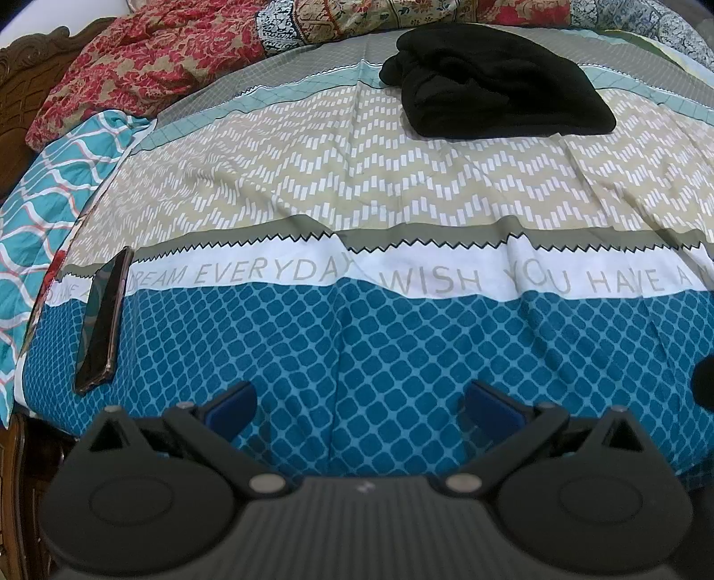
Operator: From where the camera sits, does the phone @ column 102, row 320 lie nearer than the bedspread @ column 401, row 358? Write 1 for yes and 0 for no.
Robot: 0
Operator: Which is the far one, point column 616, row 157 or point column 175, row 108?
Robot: point column 175, row 108
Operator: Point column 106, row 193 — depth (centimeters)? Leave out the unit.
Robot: 41.5
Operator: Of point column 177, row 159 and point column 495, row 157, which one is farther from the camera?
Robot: point column 177, row 159
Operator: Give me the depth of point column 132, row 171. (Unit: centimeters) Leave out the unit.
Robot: 41.9
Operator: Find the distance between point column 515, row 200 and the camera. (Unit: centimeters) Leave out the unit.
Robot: 22.4
